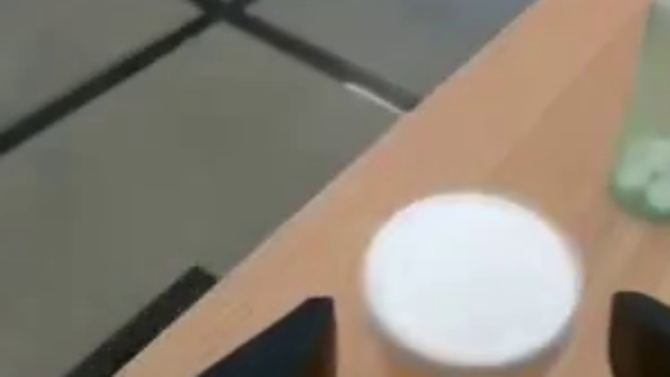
(1) Is it the point at column 463, row 251 or the point at column 181, row 150 that's closer to the camera?
A: the point at column 463, row 251
B: the point at column 181, row 150
Solution: A
(2) How far away from the viewer does the point at column 165, row 111 sit?
A: 318 cm
B: 88 cm
C: 167 cm
D: 605 cm
Solution: C
(3) Could you figure out which of the point at column 140, row 127 and the point at column 515, row 93 is farther away?
A: the point at column 140, row 127
B: the point at column 515, row 93
Solution: A
(4) How far off is the point at column 25, row 39 from whoever took this picture?
A: 190 cm
B: 367 cm
C: 710 cm
Solution: A
